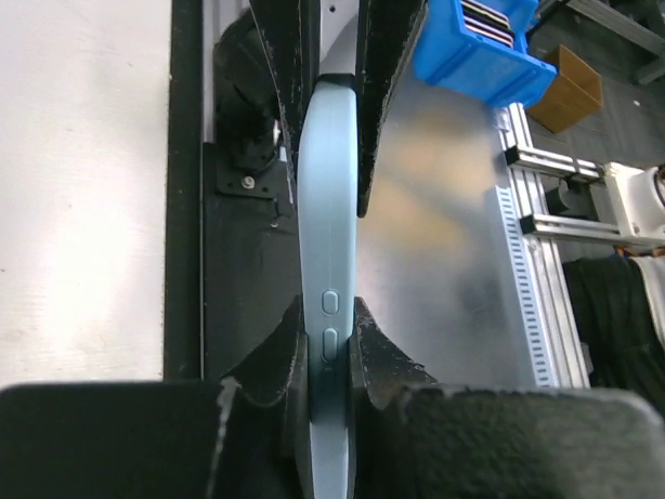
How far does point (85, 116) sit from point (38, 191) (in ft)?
0.297

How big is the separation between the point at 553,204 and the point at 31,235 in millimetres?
759

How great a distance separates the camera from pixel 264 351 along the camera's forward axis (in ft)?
0.313

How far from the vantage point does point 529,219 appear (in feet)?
2.250

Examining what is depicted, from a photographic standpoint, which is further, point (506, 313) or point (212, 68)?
point (506, 313)

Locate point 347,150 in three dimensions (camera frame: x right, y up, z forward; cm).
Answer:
(0.3, 2.2, 9.3)

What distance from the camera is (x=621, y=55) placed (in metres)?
3.317

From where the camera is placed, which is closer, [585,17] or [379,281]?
[379,281]

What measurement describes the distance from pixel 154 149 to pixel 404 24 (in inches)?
15.62

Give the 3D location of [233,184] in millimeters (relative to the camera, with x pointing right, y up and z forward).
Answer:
(-108, 71, 467)

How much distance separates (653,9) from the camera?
11.051ft

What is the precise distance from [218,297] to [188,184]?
0.126 meters

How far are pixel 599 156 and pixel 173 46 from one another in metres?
2.920

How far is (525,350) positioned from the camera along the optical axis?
0.625m

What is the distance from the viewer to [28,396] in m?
0.033

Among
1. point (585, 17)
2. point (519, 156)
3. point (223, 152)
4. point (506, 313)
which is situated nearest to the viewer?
point (223, 152)

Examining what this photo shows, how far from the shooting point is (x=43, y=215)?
0.379 metres

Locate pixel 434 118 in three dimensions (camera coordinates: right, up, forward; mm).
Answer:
(162, 208, 674)

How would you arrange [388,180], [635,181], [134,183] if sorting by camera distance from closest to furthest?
[134,183] < [388,180] < [635,181]

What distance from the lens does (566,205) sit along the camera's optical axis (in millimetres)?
745

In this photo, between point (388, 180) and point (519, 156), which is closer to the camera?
point (388, 180)

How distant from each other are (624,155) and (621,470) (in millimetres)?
3525

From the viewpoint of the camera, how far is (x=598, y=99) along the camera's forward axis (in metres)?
2.297
